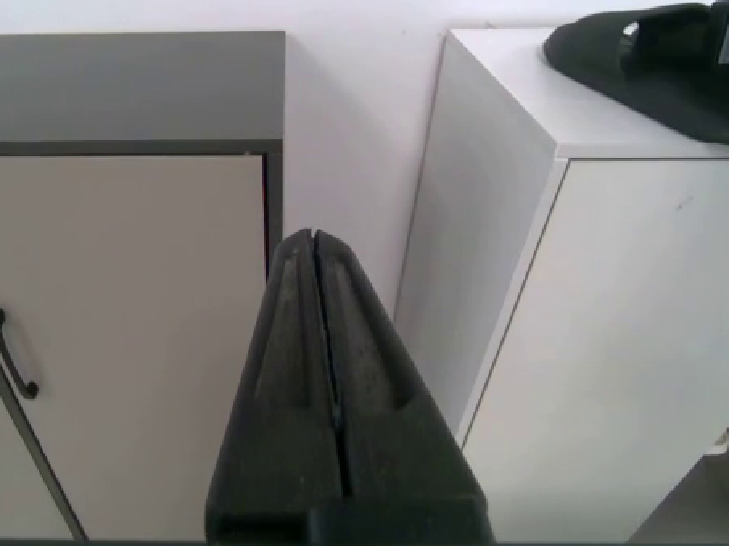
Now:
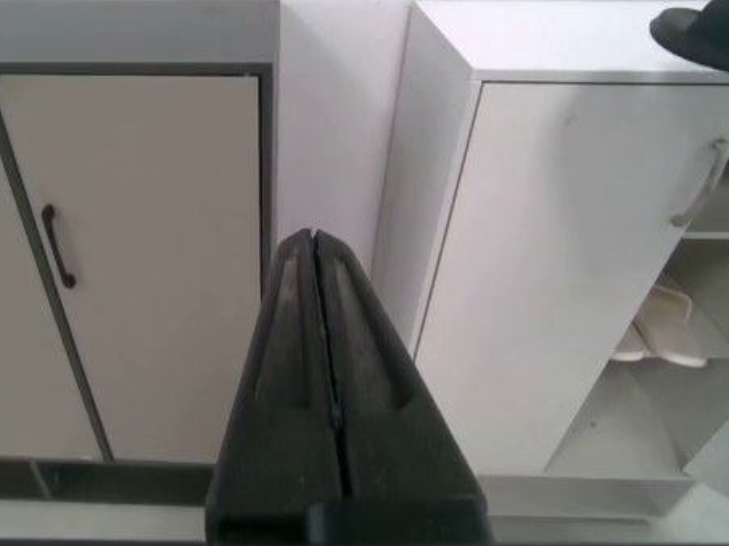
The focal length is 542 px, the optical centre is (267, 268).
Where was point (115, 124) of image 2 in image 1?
[73, 215]
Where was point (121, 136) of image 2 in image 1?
[83, 228]
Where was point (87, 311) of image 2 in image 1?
[54, 419]
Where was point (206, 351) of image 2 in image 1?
[204, 459]
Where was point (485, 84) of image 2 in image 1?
[572, 162]
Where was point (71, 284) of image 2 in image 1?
[32, 394]
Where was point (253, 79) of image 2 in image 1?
[256, 159]
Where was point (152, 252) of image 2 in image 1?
[131, 358]
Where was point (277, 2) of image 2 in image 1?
[282, 34]
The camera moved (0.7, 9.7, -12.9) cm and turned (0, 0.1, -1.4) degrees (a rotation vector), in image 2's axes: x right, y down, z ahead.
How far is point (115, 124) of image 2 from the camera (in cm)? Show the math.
In image 1: (73, 215)
Lens distortion: small
Without the rotation = (73, 215) rotated by (0, -0.1, 1.4) degrees = (73, 210)
Shift in y = 210 − 124 = 86 px
Pixels from centre = 210 − 268 = -58 px
Depth = (focal length × move down − pixels from centre × move ahead) / shift = (542 × 9.7 − (-58) × (-12.9)) / 86 = (5257.4 − 748.2) / 86 = 4509.2 / 86 = 52.4 cm
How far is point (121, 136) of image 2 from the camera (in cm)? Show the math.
In image 1: (83, 228)
Lens distortion: small
Without the rotation = (83, 228) rotated by (0, -0.1, 1.4) degrees = (83, 223)
Shift in y = 223 − 136 = 87 px
Pixels from centre = 223 − 268 = -45 px
Depth = (focal length × move down − pixels from centre × move ahead) / shift = (542 × 9.7 − (-45) × (-12.9)) / 87 = (5257.4 − 580.5) / 87 = 4676.9 / 87 = 53.8 cm
